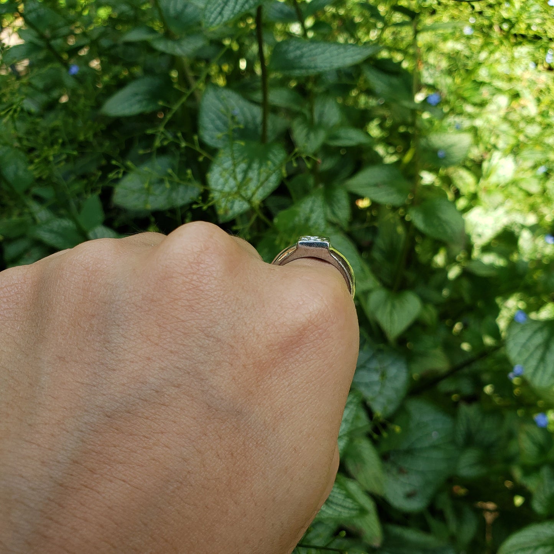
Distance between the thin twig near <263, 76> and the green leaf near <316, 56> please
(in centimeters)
roughly 4.7 cm
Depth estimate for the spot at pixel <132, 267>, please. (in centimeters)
Estimated at 42.8 cm.
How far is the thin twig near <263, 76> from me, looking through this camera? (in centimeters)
58.2 cm or so.
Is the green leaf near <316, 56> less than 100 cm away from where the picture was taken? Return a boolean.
True
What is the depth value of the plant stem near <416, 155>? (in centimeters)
It's about 71.8 cm away.
